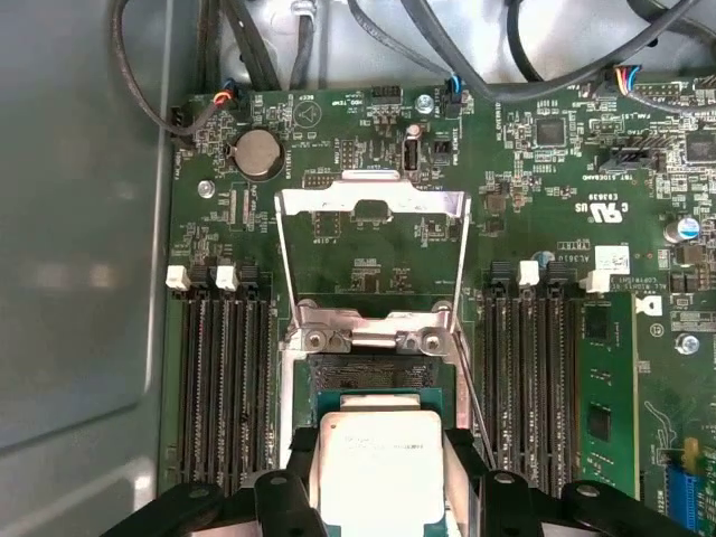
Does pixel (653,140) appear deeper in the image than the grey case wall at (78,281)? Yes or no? yes
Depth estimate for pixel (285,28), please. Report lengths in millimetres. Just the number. 215
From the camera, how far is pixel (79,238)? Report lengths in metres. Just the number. 0.144
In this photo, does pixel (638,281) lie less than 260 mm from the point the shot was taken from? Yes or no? yes
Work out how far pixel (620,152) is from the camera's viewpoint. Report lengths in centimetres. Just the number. 17.0
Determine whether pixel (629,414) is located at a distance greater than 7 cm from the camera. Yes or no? yes
